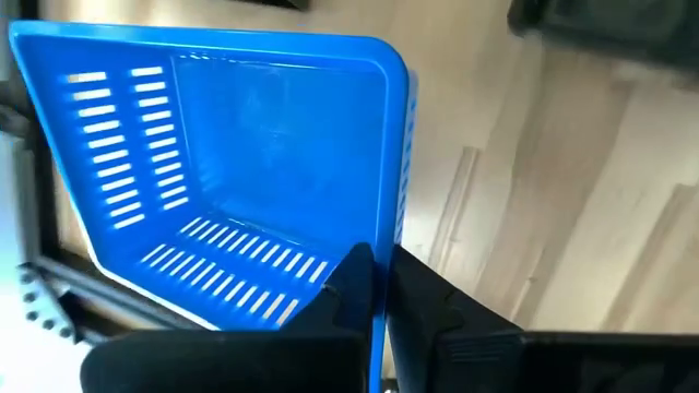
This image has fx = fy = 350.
<question>how far away is the blue basket seen at (241, 187) from the camera in this shot
A) 61 cm
B) 19 cm
C) 28 cm
D) 42 cm</question>
<answer>B</answer>
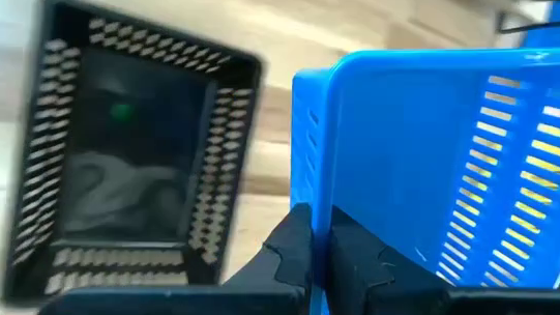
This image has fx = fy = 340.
<question>how far away is the black basket seen at (126, 169) from the camera in this shot
A) 23 cm
B) 49 cm</question>
<answer>A</answer>
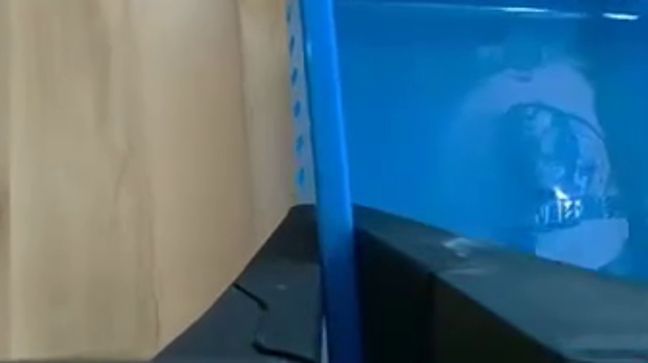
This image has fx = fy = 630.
<question>how far away is pixel (325, 197) from the camera in this shot
A) 9 cm
B) 5 cm</question>
<answer>A</answer>
